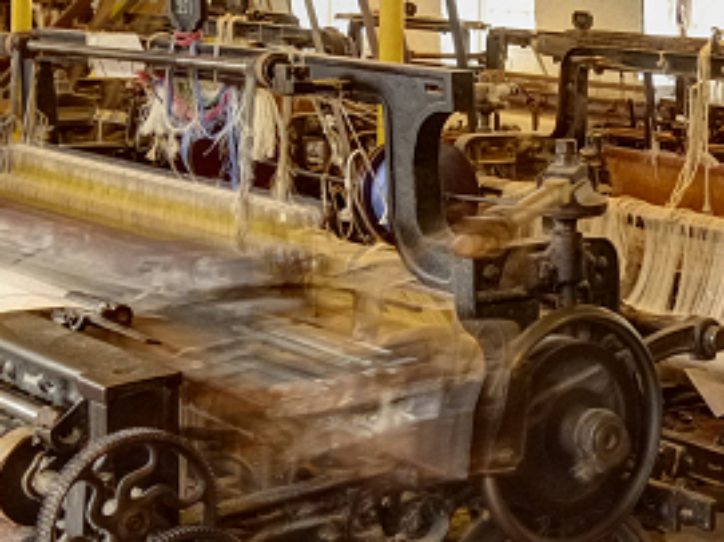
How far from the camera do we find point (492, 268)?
2.74 m

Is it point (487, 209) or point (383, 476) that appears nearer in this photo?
point (383, 476)

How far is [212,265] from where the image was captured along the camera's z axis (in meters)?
3.17

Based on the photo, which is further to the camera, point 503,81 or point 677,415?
point 503,81

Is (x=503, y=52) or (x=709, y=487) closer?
(x=709, y=487)

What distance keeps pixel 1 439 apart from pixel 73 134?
443 cm

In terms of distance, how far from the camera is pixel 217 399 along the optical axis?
2439mm

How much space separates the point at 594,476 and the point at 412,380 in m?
0.44

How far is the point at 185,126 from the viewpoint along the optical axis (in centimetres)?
387

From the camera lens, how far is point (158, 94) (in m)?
4.04

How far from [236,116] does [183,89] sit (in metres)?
0.89

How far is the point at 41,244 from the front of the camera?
11.2 ft

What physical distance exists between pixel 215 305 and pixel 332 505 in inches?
19.2

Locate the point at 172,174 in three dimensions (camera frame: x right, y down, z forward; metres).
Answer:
(-0.44, -0.22, 3.70)

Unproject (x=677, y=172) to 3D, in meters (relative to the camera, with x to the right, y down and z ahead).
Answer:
(1.21, -0.38, 6.09)

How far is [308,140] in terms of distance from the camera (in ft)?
15.8

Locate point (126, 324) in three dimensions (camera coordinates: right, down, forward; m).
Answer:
(-0.38, 0.09, 2.63)

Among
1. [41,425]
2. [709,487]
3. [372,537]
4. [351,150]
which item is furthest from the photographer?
[709,487]

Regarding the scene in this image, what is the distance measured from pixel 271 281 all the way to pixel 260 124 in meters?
0.62

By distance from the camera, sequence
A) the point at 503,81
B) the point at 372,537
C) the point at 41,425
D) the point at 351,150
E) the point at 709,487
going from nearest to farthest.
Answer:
the point at 41,425, the point at 372,537, the point at 351,150, the point at 709,487, the point at 503,81

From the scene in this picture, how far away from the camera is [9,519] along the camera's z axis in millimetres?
2334

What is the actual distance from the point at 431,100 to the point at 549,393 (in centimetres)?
55

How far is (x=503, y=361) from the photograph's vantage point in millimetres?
2666
